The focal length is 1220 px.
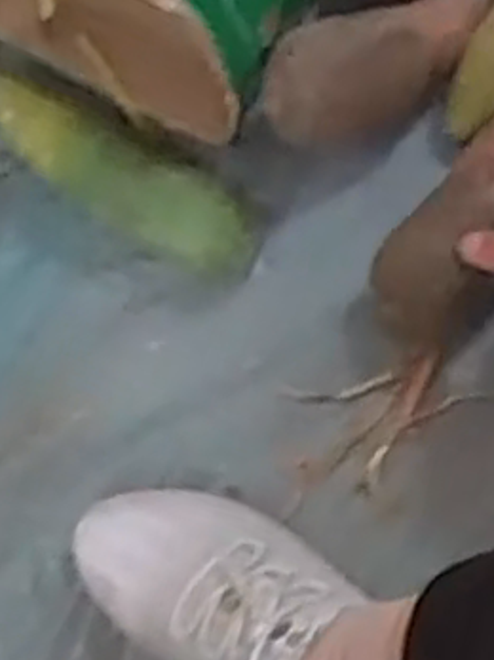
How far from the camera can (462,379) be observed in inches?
26.14

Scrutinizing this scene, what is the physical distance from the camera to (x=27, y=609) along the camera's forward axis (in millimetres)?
633

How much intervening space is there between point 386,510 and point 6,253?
0.846ft

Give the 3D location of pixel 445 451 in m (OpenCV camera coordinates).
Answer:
(0.107, 0.065, 0.650)

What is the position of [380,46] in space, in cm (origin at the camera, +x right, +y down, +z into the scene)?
(7.1, -14.8, 66.8)

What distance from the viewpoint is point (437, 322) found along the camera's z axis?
2.137 feet

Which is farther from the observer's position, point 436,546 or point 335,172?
point 335,172

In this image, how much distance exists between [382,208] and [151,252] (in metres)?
0.14

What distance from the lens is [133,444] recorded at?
65.9 centimetres

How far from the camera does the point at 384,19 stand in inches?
26.46

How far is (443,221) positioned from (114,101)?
0.23 meters

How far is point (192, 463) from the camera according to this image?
0.65 meters

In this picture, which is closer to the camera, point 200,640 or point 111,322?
point 200,640

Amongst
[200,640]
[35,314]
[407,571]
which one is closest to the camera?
[200,640]

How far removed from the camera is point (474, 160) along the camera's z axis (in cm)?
66.7

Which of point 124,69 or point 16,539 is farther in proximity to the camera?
point 124,69

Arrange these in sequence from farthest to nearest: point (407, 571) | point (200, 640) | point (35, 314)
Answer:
point (35, 314) → point (407, 571) → point (200, 640)

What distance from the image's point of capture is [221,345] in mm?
675

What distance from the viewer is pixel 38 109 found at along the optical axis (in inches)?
27.34

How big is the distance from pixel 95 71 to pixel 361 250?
0.19 metres

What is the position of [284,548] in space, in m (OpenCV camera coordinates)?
(0.018, 0.108, 0.596)

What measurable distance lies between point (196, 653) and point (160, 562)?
5.2 centimetres

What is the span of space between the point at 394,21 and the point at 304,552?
28.7 cm
